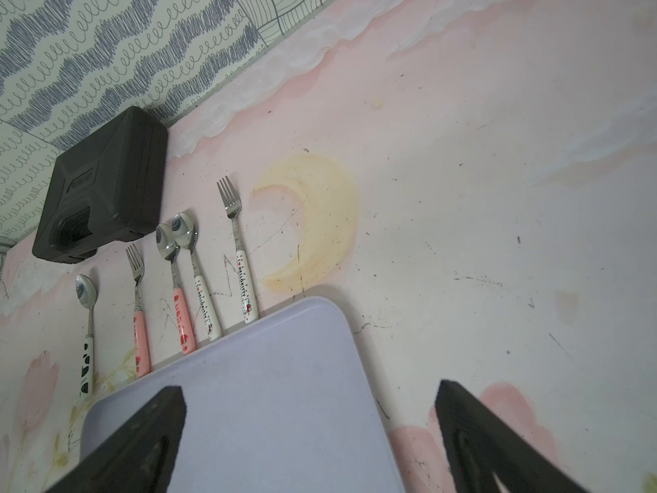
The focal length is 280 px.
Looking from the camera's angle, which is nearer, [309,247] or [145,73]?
[309,247]

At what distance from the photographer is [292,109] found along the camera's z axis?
35.6cm

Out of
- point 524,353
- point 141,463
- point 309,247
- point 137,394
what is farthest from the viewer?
point 137,394

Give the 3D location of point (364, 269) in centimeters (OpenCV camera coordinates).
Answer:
(3.2, 2.0, 26.1)

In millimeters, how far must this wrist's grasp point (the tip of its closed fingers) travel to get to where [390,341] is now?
153

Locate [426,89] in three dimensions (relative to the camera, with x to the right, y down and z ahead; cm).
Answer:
(9.8, -14.9, 28.8)

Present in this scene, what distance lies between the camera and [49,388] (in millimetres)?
401

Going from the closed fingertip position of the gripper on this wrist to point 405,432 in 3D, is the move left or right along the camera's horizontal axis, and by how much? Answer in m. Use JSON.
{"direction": "right", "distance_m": 0.064}

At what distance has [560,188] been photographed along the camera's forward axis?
22.0cm

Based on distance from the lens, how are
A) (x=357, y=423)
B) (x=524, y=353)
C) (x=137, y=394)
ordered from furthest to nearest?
(x=137, y=394) → (x=357, y=423) → (x=524, y=353)

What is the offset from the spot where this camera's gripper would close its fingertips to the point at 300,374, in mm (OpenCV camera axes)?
(-20, 61, 160)

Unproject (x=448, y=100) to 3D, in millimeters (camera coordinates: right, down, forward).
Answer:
(114, -132, 275)

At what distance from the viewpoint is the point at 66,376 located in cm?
39.3

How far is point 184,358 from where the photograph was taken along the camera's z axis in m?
0.302

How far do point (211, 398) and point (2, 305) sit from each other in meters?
0.649

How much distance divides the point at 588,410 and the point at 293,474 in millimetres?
214

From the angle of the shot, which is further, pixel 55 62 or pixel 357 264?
pixel 55 62

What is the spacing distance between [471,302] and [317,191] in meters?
0.177

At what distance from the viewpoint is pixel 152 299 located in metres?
0.364

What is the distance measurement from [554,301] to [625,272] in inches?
1.68

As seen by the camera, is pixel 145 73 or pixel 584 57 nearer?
pixel 584 57

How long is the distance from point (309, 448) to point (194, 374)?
0.499ft

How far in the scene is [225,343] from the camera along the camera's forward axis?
296 mm

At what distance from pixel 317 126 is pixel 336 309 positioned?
0.205m

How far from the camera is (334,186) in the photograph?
0.978 ft

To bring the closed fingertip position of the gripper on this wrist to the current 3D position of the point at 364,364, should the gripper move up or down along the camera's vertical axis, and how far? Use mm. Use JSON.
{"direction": "down", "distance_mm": 43}

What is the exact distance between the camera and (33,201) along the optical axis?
20.68 inches
